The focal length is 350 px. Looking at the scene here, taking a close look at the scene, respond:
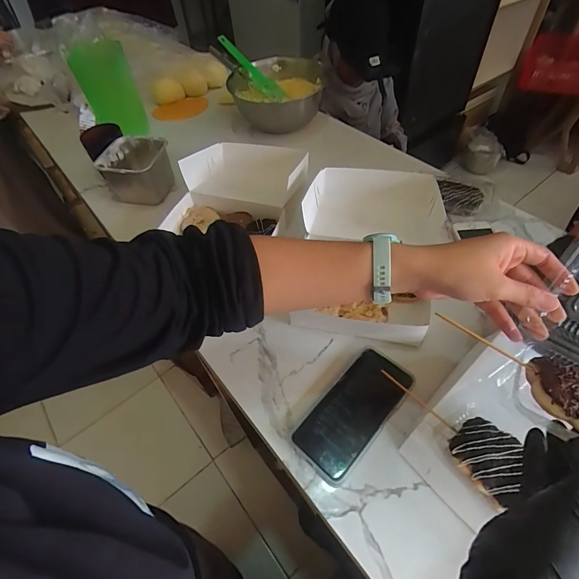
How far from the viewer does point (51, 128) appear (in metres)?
0.933

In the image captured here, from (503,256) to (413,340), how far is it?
0.667 feet

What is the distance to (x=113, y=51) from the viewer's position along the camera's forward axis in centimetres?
76.8

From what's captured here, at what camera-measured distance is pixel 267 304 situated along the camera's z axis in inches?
12.96

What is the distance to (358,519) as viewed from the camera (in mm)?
372

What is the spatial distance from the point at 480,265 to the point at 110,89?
1026 millimetres

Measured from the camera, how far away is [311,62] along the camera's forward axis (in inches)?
33.06

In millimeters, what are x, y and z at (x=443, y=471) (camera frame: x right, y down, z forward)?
(169, 200, 382)

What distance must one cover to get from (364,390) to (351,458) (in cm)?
8.1

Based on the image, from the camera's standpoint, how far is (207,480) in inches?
46.31

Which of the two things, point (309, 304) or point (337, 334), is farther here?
point (337, 334)

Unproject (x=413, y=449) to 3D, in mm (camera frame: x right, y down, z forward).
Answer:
(134, 174, 378)

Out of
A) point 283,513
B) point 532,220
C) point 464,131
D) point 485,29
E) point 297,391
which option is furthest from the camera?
point 464,131

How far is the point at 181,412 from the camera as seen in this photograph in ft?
4.021

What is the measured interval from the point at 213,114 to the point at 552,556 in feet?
3.728

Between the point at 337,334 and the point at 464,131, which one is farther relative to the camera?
the point at 464,131

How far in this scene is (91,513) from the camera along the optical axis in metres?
0.173

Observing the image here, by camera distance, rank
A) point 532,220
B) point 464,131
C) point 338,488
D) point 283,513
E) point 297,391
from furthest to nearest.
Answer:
point 464,131 → point 283,513 → point 532,220 → point 297,391 → point 338,488

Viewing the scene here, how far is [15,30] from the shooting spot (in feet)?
5.956

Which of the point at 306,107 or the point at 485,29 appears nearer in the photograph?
the point at 306,107

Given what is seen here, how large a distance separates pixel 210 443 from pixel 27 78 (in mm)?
1302

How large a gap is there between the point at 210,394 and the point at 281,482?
0.370 m

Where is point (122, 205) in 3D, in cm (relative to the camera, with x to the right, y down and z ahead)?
(-35.9, -18.1, 74.6)
